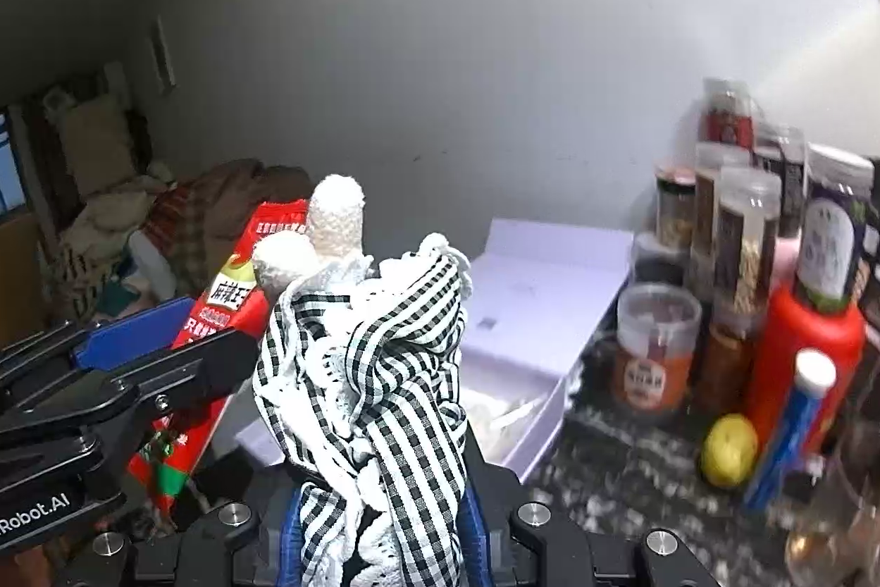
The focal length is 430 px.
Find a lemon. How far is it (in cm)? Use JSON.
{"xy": [728, 459], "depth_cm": 25.2}
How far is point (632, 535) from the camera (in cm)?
26.6
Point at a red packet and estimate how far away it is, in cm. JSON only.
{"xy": [230, 303], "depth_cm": 16.1}
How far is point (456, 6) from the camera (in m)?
0.547
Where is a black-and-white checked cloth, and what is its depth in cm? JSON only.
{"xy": [402, 411], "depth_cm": 8.9}
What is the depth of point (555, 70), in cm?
49.4
